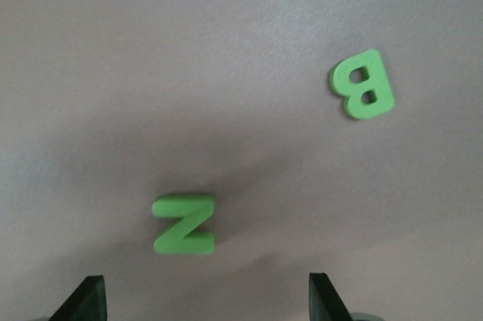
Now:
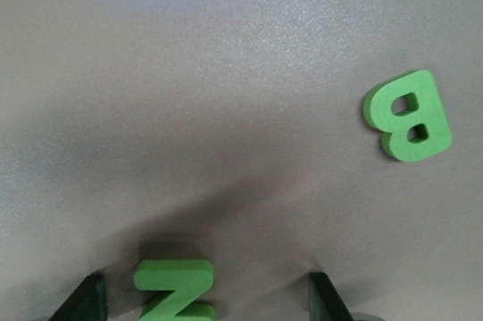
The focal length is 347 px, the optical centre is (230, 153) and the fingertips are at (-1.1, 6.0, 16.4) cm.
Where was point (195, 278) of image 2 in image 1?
[199, 207]
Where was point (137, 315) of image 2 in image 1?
[153, 237]
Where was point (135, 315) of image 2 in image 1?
[152, 237]
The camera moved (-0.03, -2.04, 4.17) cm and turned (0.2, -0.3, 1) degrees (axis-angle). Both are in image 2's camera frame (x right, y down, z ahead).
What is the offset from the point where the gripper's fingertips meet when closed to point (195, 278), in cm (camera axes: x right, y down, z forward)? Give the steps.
Same point in image 1: (199, 207)
Lens distortion: small
Without the rotation = (199, 207) rotated by (-0.2, 0.3, -1) degrees = (202, 209)
Parallax in y = 209 − 278 = -69 px
Pixels from centre = 209 − 153 = 56 px
Depth = (focal length × move down − pixels from centre × move ahead) / parallax = (347 × (-2.04) − 56 × 4.17) / (-69) = (-707.88 − 233.52) / (-69) = -941.4 / (-69) = 13.6 cm
Right of the camera = (x − centre x) × depth / focal length = (195 − 230) × 13.6 / 347 = -1.4 cm
Down from the camera = (y − centre y) × depth / focal length = (278 − 153) × 13.6 / 347 = 4.9 cm
From the fingertips = (right, down, depth) − fingertips = (-1.4, 4.9, 13.6) − (-1.1, 6.0, 16.4) = (-0.3, -1.1, -2.8) cm
Would closing now pinch that exact spot? maybe
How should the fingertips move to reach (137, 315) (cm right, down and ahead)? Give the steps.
Same point in image 1: (153, 237)
Lens distortion: small
Without the rotation = (153, 237) rotated by (-0.2, 0.3, -1) degrees = (156, 240)
Parallax in y = 240 − 315 = -75 px
Pixels from centre = 240 − 153 = 87 px
Depth = (focal length × move down − pixels from centre × move ahead) / parallax = (347 × (-2.04) − 87 × 4.17) / (-75) = (-707.88 − 362.79) / (-75) = -1070.67 / (-75) = 14.3 cm
Right of the camera = (x − centre x) × depth / focal length = (137 − 230) × 14.3 / 347 = -3.8 cm
Down from the camera = (y − centre y) × depth / focal length = (315 − 153) × 14.3 / 347 = 6.7 cm
From the fingertips = (right, down, depth) − fingertips = (-3.8, 6.7, 14.3) − (-1.1, 6.0, 16.4) = (-2.7, 0.7, -2.1) cm
Would closing now pinch that exact spot? maybe
